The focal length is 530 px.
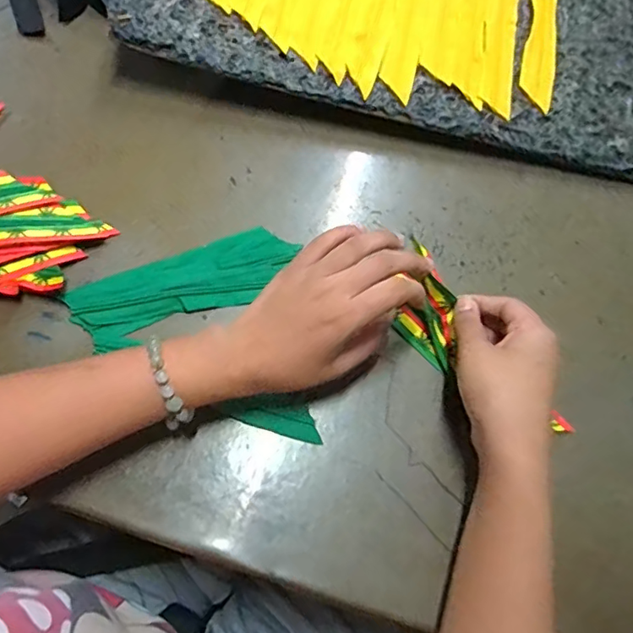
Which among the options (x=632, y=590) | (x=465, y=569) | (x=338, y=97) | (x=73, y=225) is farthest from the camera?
(x=338, y=97)

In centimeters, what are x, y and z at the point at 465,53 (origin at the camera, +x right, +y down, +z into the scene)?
(13.2, -23.5, 47.9)

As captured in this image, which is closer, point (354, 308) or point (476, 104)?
point (354, 308)

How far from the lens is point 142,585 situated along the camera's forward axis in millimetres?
472

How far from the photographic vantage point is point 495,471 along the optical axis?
311 millimetres

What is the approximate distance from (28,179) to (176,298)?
0.170m

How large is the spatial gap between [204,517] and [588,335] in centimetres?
32.2

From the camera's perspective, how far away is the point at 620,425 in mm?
409

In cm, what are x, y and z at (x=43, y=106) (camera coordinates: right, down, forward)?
(-25.4, -19.5, 46.9)

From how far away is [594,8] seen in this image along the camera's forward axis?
0.516m

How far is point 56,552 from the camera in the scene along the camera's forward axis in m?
0.445

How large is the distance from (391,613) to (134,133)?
42.7cm

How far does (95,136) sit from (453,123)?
1.047 feet

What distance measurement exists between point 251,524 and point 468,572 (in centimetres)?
13.7

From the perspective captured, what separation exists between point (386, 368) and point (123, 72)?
37.1 cm

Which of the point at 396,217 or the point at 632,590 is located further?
the point at 396,217

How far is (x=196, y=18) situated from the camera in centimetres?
45.4

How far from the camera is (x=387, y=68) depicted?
46.6 cm

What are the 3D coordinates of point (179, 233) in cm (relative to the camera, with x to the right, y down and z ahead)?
(-11.5, -6.9, 43.5)

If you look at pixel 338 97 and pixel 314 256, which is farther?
pixel 338 97

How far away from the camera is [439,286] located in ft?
1.322

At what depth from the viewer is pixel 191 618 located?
46.9 centimetres

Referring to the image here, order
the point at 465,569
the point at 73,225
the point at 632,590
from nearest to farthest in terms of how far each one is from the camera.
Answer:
the point at 465,569
the point at 632,590
the point at 73,225
